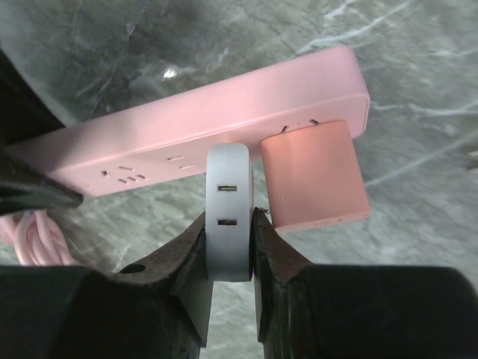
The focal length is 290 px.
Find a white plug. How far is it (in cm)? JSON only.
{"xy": [229, 176], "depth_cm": 11.4}
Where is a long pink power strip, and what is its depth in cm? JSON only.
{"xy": [158, 141], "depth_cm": 13.3}
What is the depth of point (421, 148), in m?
0.20
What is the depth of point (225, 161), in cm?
11.5
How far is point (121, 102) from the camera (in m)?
0.20
